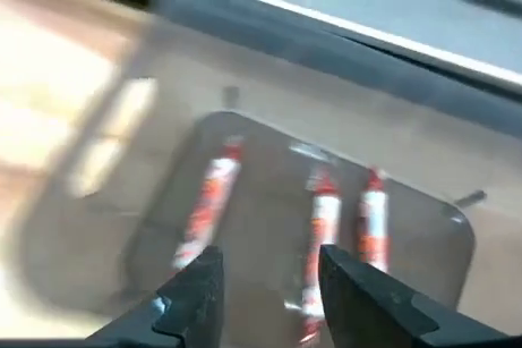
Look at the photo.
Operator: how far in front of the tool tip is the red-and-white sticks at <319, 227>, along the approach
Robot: 87 mm ahead.
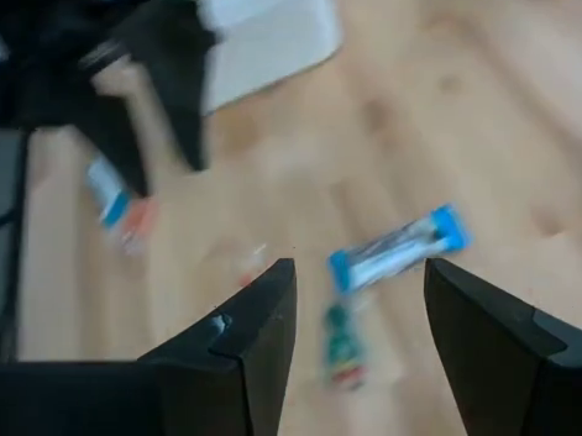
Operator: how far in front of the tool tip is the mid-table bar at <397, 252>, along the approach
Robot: 154 mm ahead.
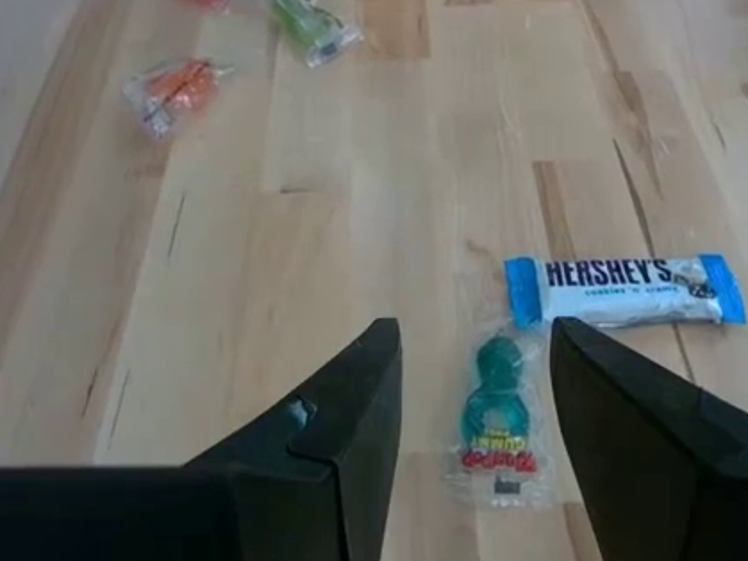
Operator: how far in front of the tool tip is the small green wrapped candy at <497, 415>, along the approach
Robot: 78 mm ahead.
